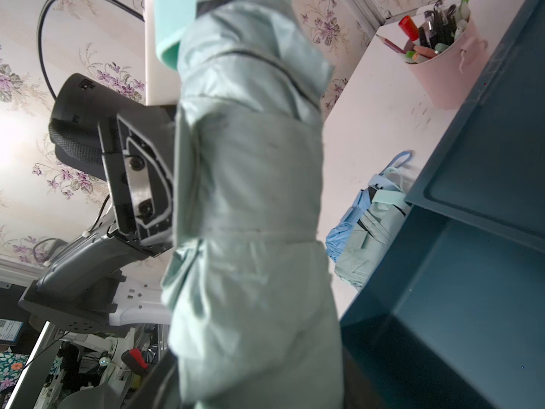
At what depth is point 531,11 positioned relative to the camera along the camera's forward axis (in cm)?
19.1

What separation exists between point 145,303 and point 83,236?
0.15m

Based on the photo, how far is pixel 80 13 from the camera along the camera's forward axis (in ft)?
1.60

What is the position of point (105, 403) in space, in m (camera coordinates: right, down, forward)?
(-0.054, 0.060, 0.078)

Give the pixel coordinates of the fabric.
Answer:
(251,206)

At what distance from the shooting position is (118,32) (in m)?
0.52

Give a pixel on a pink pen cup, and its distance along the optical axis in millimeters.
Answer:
[441, 71], 416 millimeters

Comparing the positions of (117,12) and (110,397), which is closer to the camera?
(110,397)

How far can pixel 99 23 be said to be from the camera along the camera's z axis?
1.653 feet

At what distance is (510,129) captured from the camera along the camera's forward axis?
6.85 inches

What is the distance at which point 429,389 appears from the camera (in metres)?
0.08

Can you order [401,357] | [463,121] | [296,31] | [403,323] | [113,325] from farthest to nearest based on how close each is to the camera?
[113,325] → [403,323] → [463,121] → [401,357] → [296,31]

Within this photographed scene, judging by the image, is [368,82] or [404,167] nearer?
[404,167]

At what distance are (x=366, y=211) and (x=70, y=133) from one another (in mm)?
400

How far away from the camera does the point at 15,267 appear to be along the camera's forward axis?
0.56 m

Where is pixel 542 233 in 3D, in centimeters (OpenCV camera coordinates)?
(14.1, 1.4, 14.5)

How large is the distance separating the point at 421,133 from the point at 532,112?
0.34 meters

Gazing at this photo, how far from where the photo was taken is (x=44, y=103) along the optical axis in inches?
19.72

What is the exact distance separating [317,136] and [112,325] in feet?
1.43
